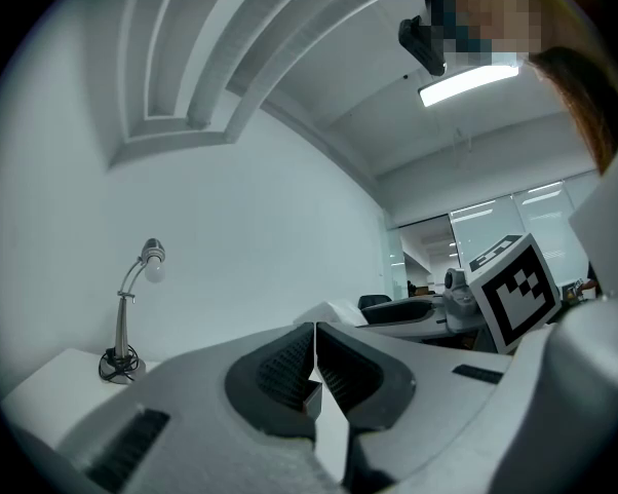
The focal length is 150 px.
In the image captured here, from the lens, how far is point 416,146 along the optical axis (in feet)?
6.68

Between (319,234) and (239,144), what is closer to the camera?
(239,144)

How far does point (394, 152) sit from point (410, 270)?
3951 mm

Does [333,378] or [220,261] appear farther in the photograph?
[220,261]

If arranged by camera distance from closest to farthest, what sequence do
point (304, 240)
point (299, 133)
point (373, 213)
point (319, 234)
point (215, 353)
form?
point (215, 353) < point (304, 240) < point (319, 234) < point (299, 133) < point (373, 213)

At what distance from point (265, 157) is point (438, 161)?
116.51 inches

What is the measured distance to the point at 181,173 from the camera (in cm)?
55.7

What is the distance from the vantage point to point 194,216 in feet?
1.92

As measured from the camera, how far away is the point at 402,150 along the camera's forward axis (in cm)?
216.8

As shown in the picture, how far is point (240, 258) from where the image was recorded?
27.43 inches

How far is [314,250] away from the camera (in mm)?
1046

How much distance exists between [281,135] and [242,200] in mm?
713

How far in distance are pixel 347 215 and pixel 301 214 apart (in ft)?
1.99

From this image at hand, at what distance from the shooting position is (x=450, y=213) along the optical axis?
1860 millimetres

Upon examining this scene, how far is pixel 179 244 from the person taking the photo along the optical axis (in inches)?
20.63

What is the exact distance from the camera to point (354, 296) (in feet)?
4.16

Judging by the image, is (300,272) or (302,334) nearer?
(302,334)

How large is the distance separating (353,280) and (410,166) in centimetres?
259.2

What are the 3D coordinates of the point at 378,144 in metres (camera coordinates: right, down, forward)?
(1.129, -1.700, 2.147)

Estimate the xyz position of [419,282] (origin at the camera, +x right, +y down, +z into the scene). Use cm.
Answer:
(377.0, 123.4, 454.5)

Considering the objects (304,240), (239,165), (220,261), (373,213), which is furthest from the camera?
(373,213)

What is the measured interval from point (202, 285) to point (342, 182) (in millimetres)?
1499

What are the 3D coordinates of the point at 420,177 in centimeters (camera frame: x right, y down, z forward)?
(198.1, -125.9, 226.7)
